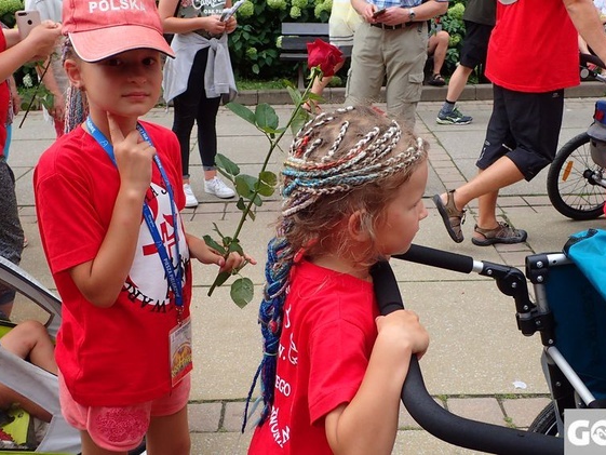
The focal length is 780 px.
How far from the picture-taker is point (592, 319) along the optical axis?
2090mm

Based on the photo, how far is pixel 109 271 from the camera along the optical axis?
1.70 metres

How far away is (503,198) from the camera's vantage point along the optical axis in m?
5.53

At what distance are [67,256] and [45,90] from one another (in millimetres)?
2290

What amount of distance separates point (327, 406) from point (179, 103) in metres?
4.13

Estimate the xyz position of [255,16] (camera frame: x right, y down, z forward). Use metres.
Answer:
(-0.57, -2.55, 9.40)

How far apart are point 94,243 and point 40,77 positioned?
1.82 meters

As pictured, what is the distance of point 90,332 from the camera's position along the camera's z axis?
6.00ft

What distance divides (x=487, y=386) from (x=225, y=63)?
2898 mm

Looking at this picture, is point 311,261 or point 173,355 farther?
point 173,355

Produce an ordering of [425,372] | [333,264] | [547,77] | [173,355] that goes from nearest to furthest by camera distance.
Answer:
1. [333,264]
2. [173,355]
3. [425,372]
4. [547,77]

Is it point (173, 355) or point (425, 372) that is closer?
point (173, 355)

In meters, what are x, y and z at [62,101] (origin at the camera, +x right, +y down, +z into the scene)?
(-1.21, -0.64, 3.91)

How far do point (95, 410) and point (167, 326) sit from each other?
27 centimetres

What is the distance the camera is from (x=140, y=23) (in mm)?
1786

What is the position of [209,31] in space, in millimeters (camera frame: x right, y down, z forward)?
(-606, -1261, 5013)

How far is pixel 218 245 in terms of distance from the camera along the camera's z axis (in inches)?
85.5

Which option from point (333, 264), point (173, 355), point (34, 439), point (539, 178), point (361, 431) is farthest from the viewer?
point (539, 178)

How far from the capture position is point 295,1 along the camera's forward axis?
9117 millimetres

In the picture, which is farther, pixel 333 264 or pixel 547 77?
pixel 547 77

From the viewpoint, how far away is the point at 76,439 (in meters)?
2.46

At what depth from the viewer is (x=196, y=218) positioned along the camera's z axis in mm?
5192

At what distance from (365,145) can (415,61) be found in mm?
4033
